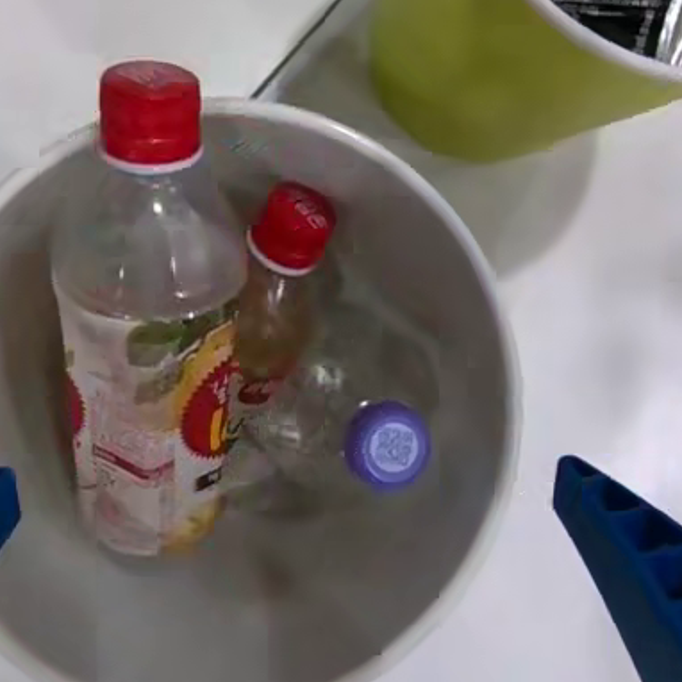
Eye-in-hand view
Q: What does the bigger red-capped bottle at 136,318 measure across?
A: approximately 2.4 in
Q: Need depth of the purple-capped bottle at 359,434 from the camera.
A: approximately 10.2 in
